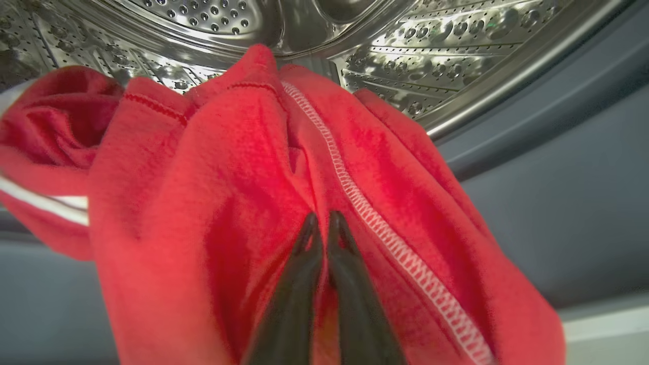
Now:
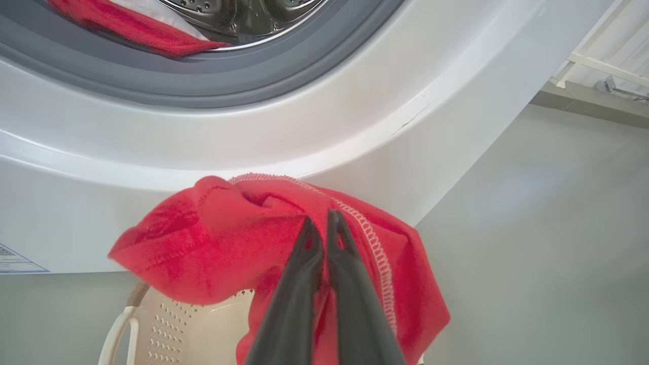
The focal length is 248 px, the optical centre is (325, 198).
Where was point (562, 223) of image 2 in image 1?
out of view
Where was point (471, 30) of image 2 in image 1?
out of view
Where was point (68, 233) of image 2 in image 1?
out of view
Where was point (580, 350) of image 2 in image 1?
out of view
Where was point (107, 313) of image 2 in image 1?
out of view
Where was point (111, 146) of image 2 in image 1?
out of view
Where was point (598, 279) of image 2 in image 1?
out of view
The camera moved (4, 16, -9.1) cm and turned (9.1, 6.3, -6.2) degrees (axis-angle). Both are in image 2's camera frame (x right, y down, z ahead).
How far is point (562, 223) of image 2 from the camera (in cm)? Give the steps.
Match in image 1: out of view, so can't triangulate
Depth ~ 69.3 cm
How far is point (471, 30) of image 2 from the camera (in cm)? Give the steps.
Match in image 1: out of view, so can't triangulate
Depth ~ 16.6 cm
